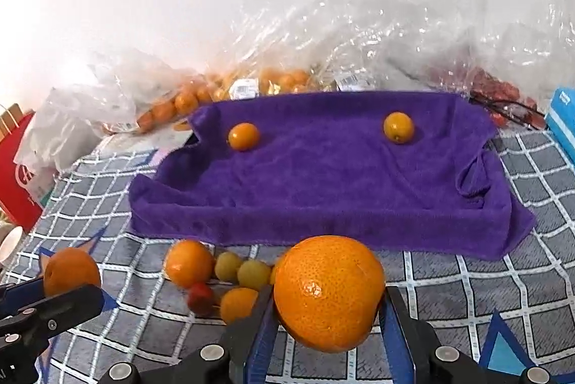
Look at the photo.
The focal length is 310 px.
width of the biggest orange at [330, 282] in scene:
0.037 m
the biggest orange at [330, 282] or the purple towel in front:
the biggest orange
